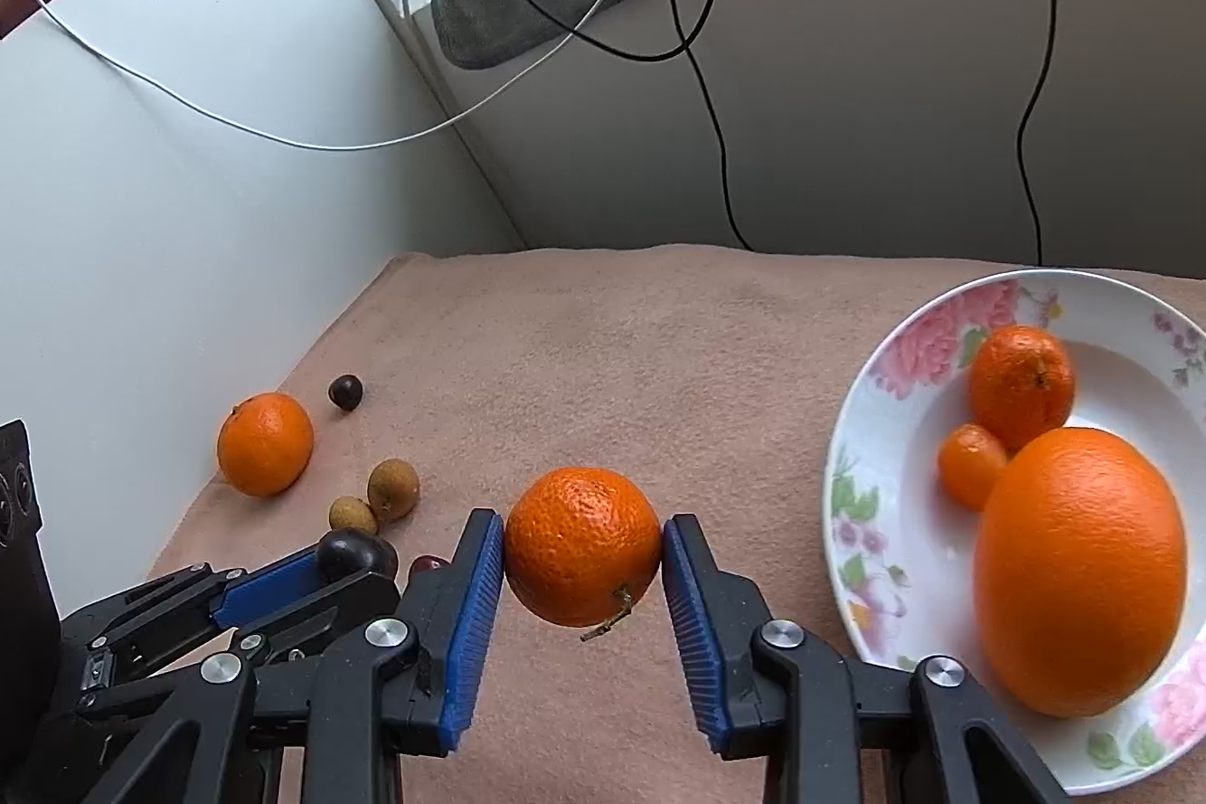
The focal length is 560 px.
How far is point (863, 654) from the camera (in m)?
0.115
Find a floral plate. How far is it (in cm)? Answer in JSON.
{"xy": [891, 417], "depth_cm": 16.4}
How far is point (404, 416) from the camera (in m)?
0.323
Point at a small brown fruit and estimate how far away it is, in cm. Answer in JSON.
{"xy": [394, 487], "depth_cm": 25.9}
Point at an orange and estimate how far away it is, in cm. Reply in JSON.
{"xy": [264, 441], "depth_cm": 31.0}
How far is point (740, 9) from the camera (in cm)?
29.1
